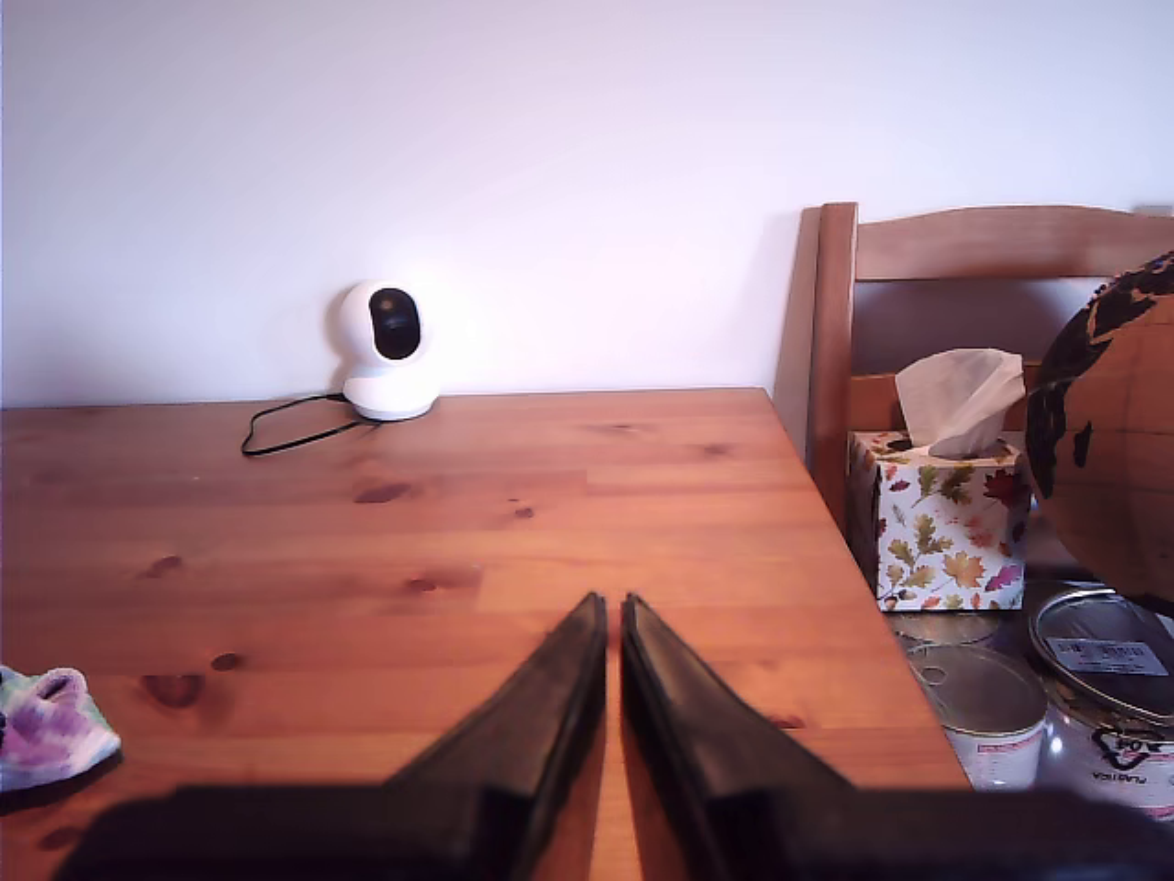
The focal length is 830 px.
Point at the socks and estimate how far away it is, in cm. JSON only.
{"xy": [52, 725], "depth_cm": 34.1}
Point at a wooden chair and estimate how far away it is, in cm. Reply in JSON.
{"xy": [1000, 245], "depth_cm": 73.1}
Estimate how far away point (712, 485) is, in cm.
62.4
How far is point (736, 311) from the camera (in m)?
0.78
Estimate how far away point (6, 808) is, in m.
0.33
